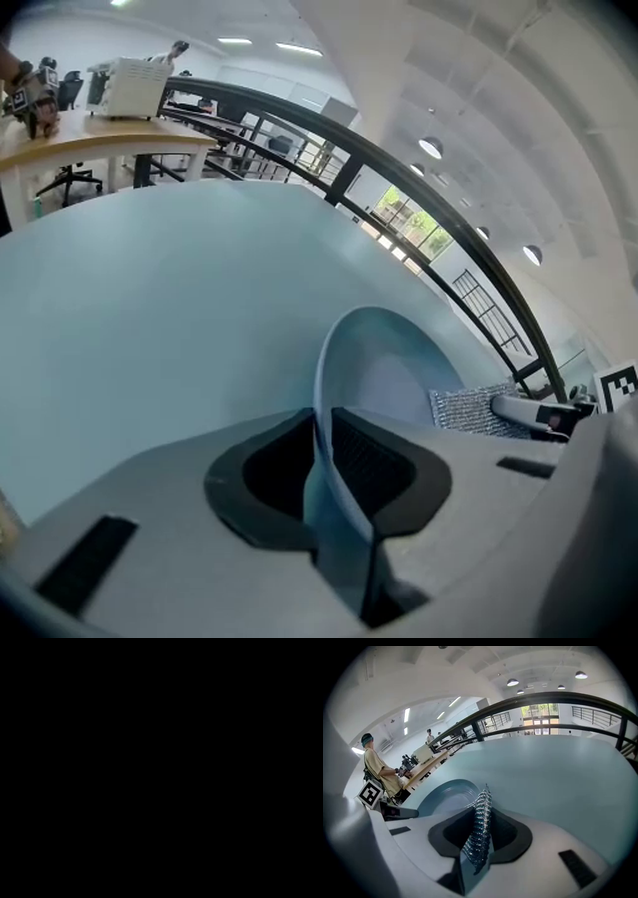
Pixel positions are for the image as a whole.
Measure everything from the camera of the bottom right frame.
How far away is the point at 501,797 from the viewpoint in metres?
0.18

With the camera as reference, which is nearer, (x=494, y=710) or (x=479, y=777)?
(x=479, y=777)

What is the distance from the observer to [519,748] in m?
0.34

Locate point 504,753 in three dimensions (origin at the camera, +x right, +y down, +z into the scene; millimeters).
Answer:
(109, -90, 347)

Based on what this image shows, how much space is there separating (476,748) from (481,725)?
11.434 feet

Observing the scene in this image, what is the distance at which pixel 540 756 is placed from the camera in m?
0.24

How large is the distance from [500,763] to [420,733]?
686.7 centimetres

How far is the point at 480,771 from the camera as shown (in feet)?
1.00

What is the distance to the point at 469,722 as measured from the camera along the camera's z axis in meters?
0.68

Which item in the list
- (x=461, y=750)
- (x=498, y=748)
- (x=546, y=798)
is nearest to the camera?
(x=546, y=798)

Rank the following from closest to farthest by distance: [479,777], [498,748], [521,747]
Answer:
[479,777], [521,747], [498,748]

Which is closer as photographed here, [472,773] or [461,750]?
[472,773]

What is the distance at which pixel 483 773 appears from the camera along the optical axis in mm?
285

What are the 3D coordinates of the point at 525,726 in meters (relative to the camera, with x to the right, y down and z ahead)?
(0.352, -0.360, 0.488)

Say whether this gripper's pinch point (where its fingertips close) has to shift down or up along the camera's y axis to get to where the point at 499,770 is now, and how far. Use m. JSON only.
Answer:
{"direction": "up", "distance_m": 0.058}

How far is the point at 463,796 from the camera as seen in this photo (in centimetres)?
21.8

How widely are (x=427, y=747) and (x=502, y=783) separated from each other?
56.78 inches

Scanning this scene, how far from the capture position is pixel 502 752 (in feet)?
1.18

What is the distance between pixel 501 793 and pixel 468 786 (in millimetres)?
98

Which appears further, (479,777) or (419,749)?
(419,749)

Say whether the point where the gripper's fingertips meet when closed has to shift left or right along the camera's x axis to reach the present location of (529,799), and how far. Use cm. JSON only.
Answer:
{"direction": "right", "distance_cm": 11.5}

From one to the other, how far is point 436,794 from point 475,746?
49.6 centimetres

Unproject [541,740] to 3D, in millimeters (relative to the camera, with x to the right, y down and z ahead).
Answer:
(324, -170, 320)

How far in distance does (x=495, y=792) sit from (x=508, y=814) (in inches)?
4.87

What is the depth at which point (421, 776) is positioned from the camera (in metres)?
0.81

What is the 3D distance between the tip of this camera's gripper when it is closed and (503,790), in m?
0.11

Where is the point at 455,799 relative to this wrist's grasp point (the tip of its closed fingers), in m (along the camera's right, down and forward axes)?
(-0.074, 0.035, 0.115)
